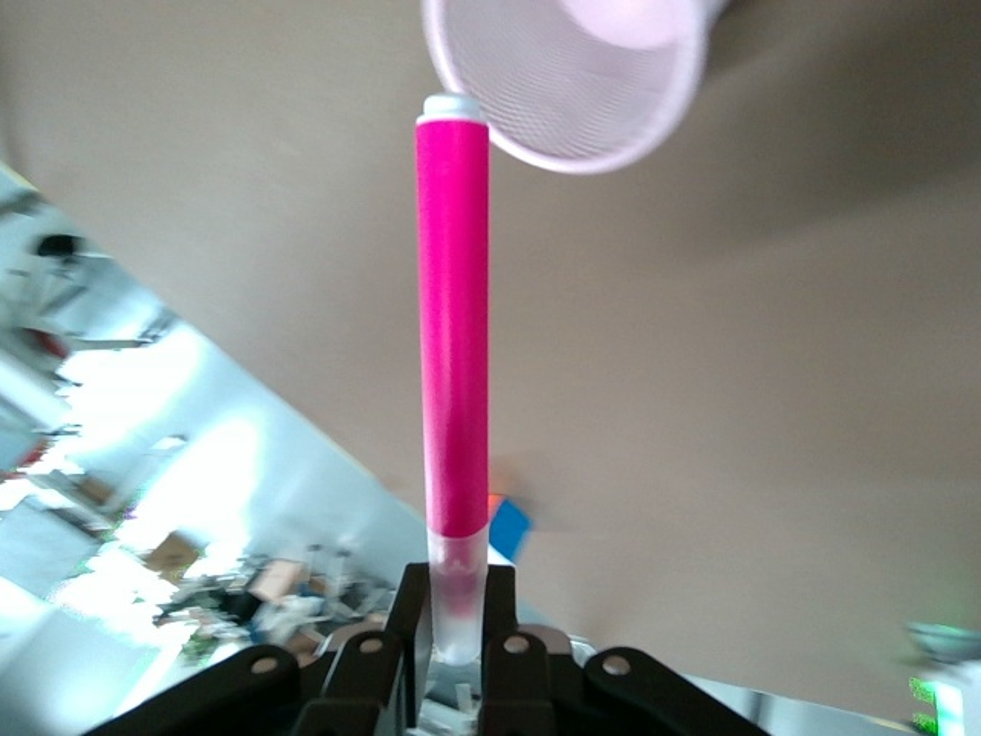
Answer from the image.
Question: Set the gripper width for the pink marker at x=456, y=339: how wide is it?
Answer: 14 mm

Question: Checking: how far is the pink marker at x=456, y=339 from my camera right now?
[A] 116 mm
[B] 75 mm
[C] 49 mm
Answer: A

